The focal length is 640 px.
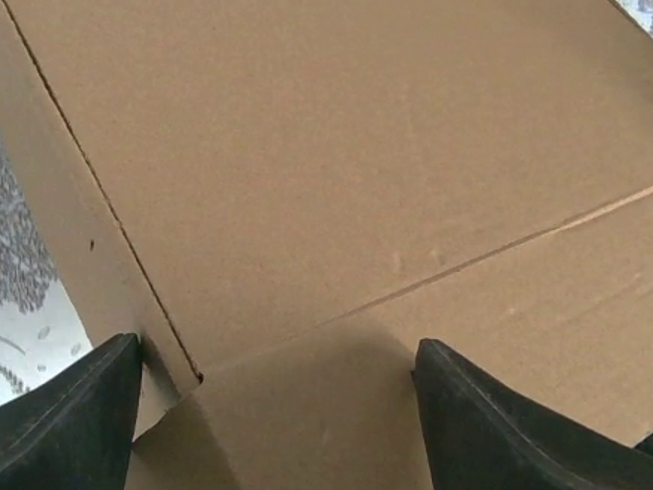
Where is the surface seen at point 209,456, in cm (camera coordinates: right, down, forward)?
(-2.4, 4.3, 12.9)

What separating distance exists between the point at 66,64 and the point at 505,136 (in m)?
0.13

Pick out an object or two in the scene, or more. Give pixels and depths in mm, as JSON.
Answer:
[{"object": "box", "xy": [327, 124], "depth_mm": 184}]

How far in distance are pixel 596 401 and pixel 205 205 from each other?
0.11 metres

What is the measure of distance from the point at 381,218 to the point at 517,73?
95 mm

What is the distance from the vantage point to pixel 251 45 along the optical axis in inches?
7.55

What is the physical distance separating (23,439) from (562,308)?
0.471 feet

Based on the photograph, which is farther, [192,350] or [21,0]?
[21,0]

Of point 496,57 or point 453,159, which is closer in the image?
point 453,159

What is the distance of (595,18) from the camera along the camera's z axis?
0.904 ft

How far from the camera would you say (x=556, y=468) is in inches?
2.98

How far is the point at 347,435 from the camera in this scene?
13.7 cm

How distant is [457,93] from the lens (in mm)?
213

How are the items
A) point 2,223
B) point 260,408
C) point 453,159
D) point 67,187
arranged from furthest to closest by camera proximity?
point 2,223
point 453,159
point 67,187
point 260,408

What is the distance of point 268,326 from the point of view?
0.14 metres

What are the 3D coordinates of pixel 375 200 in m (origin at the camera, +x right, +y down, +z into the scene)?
(0.013, -0.012, 0.174)

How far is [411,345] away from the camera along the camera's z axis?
0.506 feet

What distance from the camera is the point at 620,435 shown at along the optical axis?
6.60 inches
